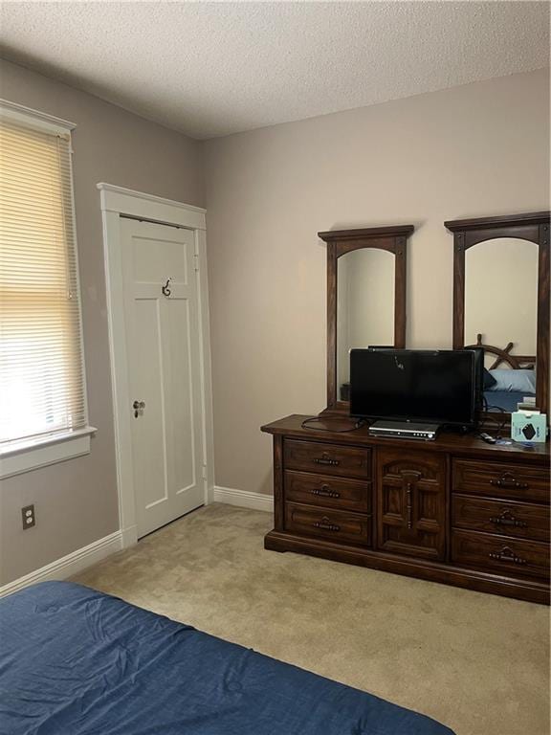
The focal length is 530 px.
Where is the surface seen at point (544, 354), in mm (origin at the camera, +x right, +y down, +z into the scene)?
(1494, -72, 2969)

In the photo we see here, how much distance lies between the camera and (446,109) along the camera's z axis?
3152 millimetres

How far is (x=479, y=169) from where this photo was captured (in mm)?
3098

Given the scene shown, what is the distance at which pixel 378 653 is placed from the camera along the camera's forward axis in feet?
7.70

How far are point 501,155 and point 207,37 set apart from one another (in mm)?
1722

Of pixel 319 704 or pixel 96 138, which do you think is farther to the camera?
pixel 96 138

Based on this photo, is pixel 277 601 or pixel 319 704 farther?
pixel 277 601

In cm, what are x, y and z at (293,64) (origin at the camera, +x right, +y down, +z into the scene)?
(9, -157, 277)

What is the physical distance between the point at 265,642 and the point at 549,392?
201cm

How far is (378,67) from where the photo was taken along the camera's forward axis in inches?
111

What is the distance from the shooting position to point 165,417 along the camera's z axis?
375cm

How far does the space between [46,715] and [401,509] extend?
2135mm

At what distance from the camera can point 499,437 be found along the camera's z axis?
9.61ft

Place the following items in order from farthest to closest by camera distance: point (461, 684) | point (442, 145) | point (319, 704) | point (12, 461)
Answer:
point (442, 145), point (12, 461), point (461, 684), point (319, 704)

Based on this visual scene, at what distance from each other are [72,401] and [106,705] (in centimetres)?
199

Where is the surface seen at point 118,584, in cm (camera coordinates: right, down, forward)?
(-87, 120, 297)

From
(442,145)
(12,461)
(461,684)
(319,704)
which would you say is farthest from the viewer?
(442,145)

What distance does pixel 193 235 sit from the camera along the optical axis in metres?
3.96

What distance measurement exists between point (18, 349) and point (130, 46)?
5.15 ft

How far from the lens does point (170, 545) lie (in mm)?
3457

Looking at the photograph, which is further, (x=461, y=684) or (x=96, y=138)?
(x=96, y=138)

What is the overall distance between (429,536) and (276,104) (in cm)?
272

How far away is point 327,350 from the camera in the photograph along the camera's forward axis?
3.62m
